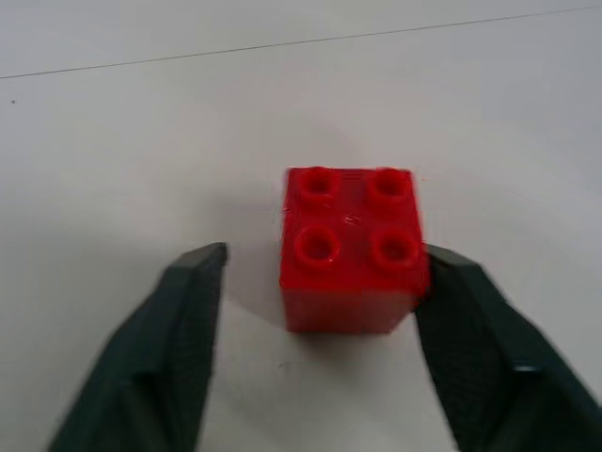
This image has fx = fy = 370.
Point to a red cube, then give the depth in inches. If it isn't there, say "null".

(x=353, y=247), 3 inches

